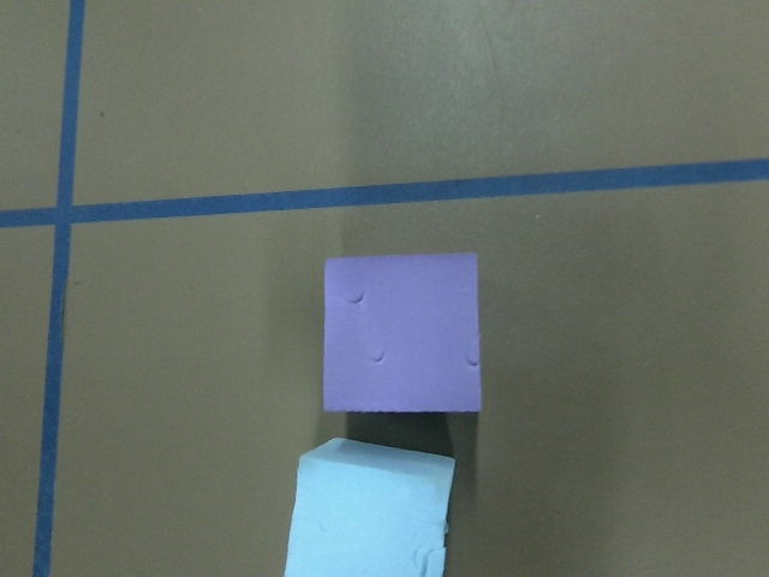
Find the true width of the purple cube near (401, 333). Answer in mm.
60 mm
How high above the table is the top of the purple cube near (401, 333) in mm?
60 mm
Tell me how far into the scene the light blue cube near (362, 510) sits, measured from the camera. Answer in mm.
204 mm
